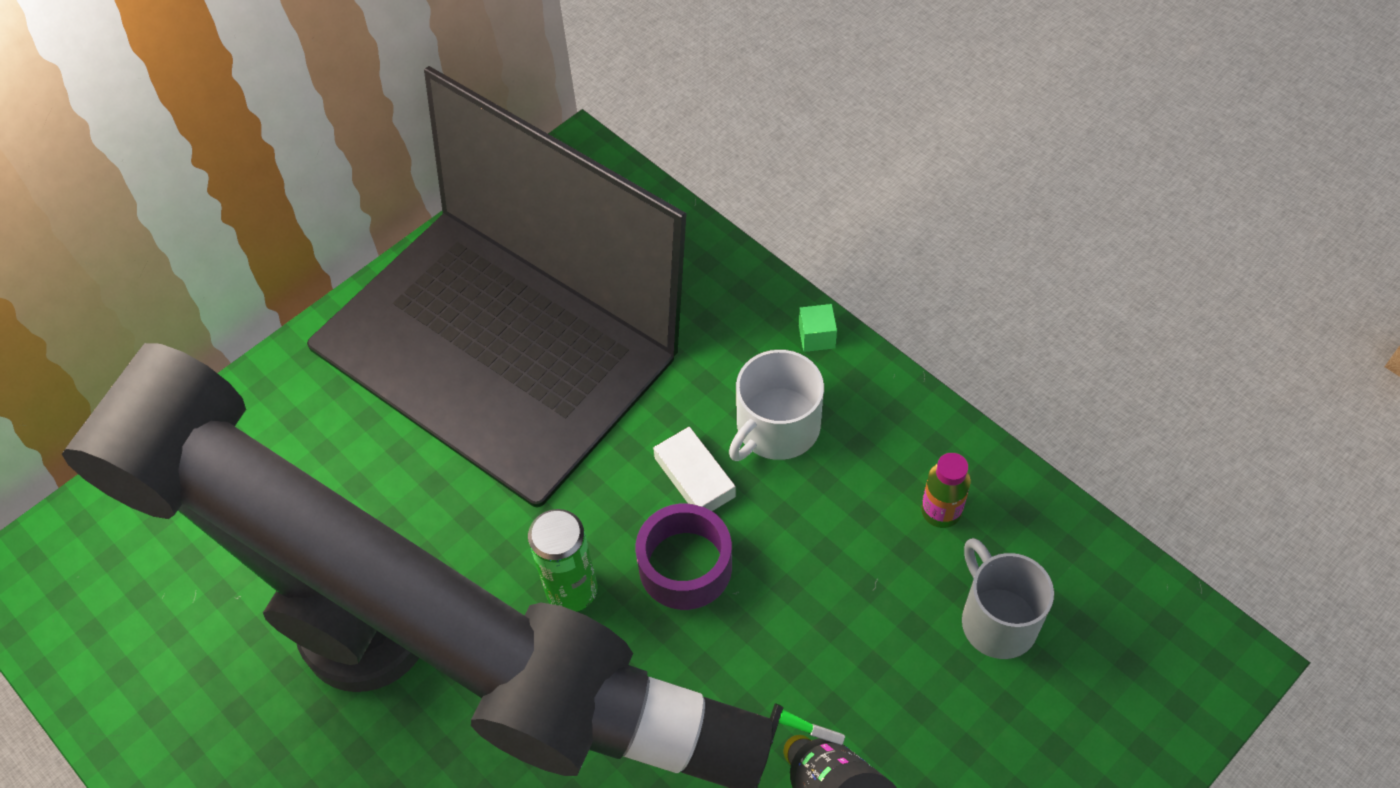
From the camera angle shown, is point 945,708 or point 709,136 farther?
point 709,136

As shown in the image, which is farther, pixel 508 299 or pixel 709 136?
pixel 709 136

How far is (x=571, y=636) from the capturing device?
3.615ft

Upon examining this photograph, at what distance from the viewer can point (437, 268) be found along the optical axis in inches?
62.95

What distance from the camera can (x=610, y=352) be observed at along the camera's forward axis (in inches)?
60.16

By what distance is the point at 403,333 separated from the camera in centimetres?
155.3

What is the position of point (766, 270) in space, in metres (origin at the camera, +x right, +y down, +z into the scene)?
(0.078, -0.145, 1.597)

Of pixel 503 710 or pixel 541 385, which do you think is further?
pixel 541 385

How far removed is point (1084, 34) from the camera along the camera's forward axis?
9.606 feet

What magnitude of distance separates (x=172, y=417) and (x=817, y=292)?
0.760 meters

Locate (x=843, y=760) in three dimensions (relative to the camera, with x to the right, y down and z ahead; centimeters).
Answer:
(11.6, 29.5, 109.5)

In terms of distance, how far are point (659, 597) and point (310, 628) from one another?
0.341 metres

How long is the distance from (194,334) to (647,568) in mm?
593

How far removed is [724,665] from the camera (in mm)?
1343

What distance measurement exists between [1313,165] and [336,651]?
7.359 feet

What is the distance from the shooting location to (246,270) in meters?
1.521

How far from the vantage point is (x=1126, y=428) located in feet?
7.916
